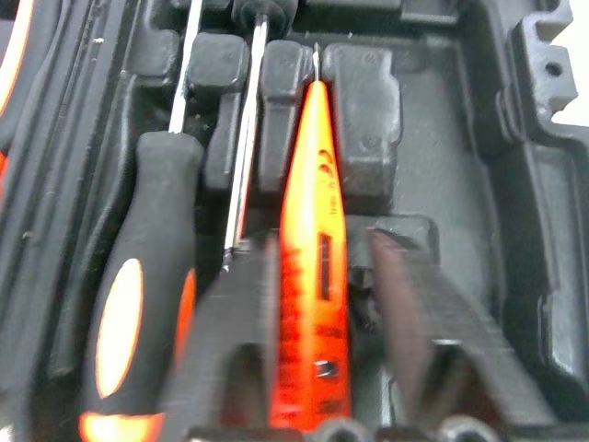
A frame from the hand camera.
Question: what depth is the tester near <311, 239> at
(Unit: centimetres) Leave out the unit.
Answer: 10.9

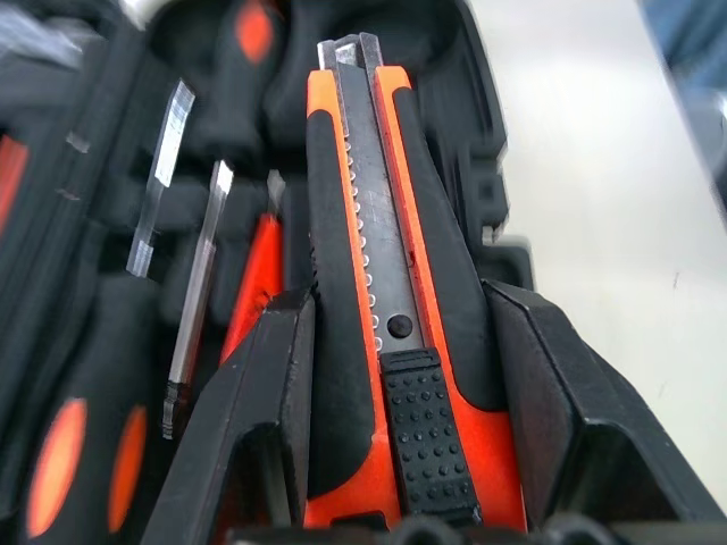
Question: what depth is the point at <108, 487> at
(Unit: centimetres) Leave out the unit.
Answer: 11.1

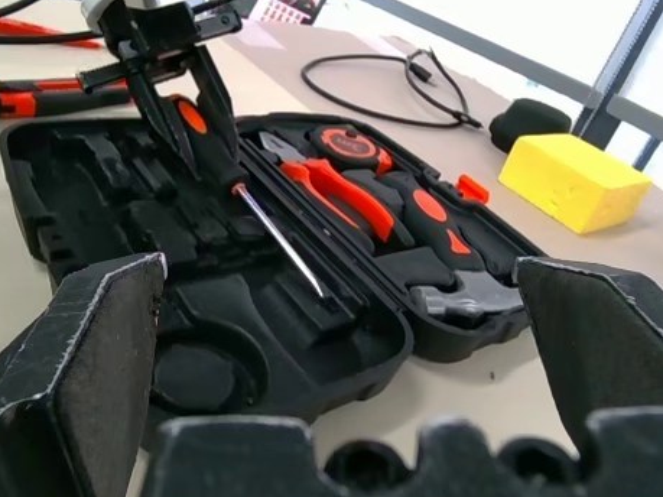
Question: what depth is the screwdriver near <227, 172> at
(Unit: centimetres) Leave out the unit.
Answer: 33.4

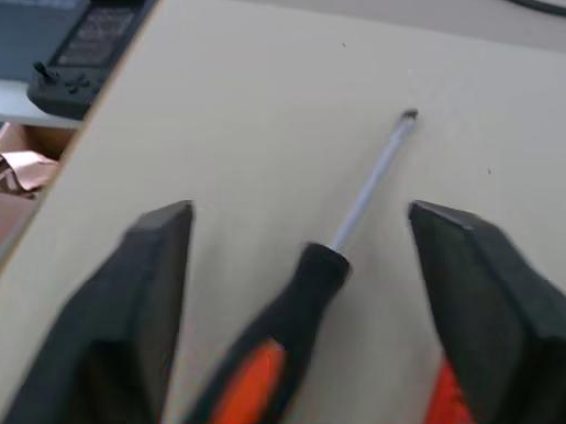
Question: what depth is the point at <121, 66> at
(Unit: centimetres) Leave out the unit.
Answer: 20.0

